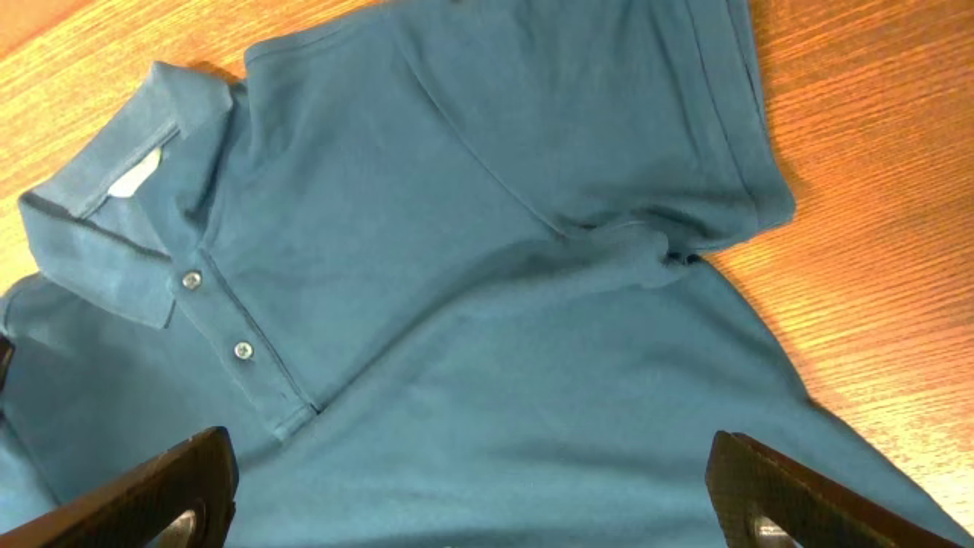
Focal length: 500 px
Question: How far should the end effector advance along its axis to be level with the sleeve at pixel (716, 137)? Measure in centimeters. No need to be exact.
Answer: 20 cm from the fingertips.

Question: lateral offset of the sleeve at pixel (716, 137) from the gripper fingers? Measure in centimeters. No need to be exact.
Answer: 13 cm right.

